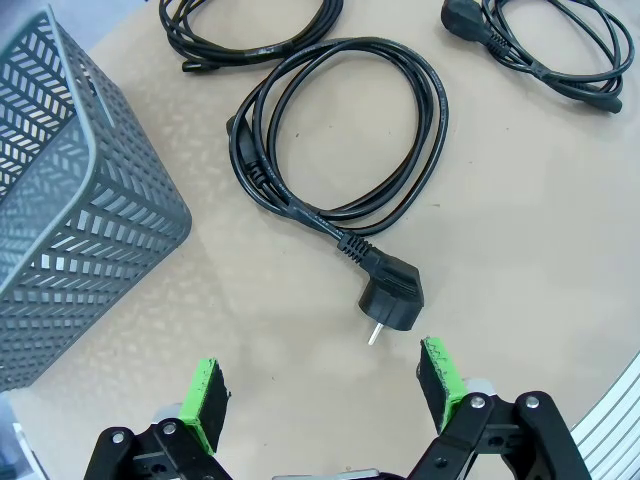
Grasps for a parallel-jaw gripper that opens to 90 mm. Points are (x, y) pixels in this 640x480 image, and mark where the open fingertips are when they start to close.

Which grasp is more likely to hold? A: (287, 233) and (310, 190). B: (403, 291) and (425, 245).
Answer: A

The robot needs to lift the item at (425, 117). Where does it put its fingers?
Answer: [[379, 162], [432, 209]]

